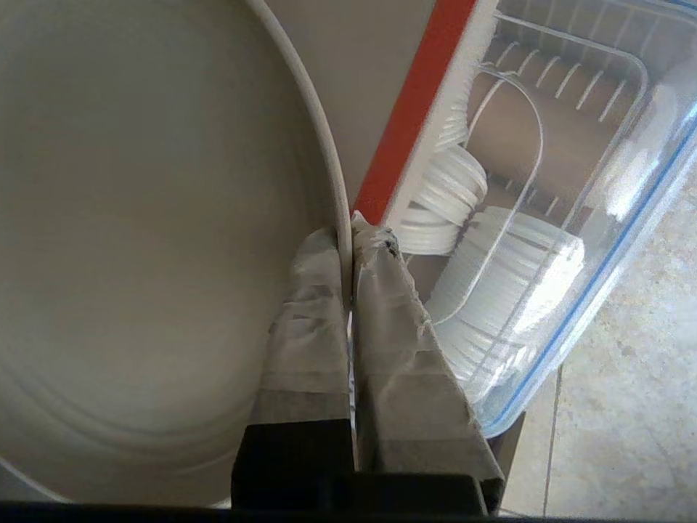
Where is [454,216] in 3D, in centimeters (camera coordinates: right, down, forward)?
(7.4, -3.1, 34.0)

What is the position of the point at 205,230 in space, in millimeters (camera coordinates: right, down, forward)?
(-47, -10, 147)

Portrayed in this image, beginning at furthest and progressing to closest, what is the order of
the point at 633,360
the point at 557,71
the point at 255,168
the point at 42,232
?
the point at 633,360 > the point at 557,71 > the point at 42,232 > the point at 255,168

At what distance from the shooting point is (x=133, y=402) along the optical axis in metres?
0.159

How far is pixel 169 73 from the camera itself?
0.132 metres

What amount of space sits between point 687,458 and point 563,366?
0.155m

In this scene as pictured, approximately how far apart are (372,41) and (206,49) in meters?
0.045

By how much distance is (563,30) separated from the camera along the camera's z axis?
0.284m

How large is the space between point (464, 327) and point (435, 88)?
0.814 ft

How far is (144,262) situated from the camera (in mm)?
157

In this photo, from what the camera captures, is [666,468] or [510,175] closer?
[510,175]

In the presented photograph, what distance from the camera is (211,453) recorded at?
0.150 m

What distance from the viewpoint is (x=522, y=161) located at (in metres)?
0.320

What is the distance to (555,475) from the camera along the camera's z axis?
63.3 centimetres

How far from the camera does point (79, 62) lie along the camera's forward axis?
13.9cm

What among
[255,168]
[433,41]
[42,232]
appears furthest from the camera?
[42,232]

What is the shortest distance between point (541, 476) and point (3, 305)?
2.207ft

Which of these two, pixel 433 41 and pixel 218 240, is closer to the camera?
pixel 433 41

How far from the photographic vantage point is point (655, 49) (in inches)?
9.93

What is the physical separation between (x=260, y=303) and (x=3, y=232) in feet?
0.328

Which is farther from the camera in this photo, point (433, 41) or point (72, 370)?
point (72, 370)

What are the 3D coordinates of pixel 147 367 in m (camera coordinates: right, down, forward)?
(-0.072, 0.038, 0.160)
